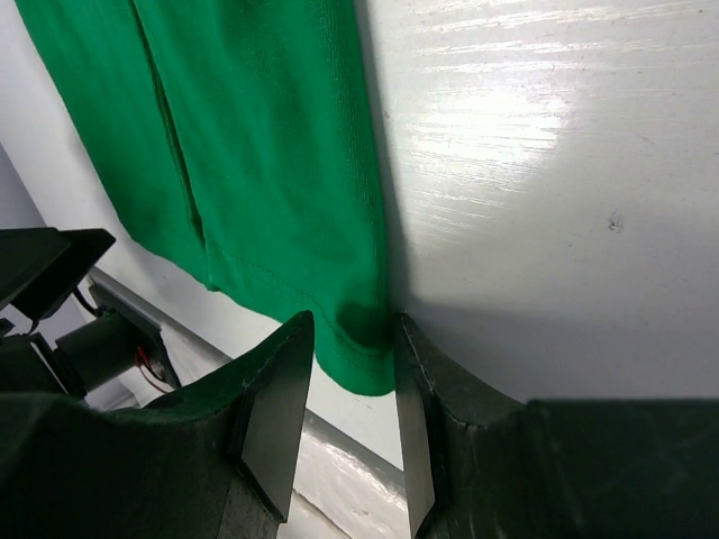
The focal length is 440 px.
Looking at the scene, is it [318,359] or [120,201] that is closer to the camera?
[318,359]

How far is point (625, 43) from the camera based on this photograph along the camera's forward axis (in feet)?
0.241

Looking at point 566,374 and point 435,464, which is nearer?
point 435,464

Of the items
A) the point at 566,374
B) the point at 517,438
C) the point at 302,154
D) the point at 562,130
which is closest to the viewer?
the point at 517,438

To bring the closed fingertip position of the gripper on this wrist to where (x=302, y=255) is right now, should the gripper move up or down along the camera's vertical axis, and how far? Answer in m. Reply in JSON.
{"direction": "up", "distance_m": 0.023}

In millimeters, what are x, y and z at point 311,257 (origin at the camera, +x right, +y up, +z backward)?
(-20, 3, -159)

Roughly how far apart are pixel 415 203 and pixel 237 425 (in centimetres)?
7.5

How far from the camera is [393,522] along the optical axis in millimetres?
226

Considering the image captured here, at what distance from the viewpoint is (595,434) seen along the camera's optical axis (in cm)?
3.2

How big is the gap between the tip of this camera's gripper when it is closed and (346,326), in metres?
0.010

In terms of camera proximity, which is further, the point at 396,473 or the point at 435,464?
the point at 396,473

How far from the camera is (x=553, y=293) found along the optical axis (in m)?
0.106

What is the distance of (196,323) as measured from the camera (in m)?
0.320

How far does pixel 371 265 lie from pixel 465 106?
0.190 ft

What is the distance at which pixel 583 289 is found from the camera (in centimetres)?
10.0

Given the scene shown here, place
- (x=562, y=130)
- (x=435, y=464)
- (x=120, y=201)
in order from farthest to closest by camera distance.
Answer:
(x=120, y=201) > (x=562, y=130) > (x=435, y=464)

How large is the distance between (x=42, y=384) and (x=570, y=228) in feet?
1.487

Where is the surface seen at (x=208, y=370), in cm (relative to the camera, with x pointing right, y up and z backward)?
(-12.2, -7.8, -33.5)

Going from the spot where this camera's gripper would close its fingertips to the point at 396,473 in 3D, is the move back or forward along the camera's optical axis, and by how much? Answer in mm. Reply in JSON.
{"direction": "forward", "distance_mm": 60}

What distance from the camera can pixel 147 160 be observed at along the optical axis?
233 millimetres

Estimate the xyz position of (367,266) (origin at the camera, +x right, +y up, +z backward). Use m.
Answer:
(0.000, 0.000, -0.140)

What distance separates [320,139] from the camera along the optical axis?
5.04 inches

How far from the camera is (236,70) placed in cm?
13.9

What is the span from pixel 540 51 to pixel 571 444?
0.077 m

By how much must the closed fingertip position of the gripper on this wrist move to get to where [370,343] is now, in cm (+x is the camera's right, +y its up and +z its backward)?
(0.6, -0.8, -0.6)

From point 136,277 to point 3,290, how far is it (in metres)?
0.156

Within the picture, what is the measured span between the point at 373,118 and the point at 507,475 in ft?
0.319
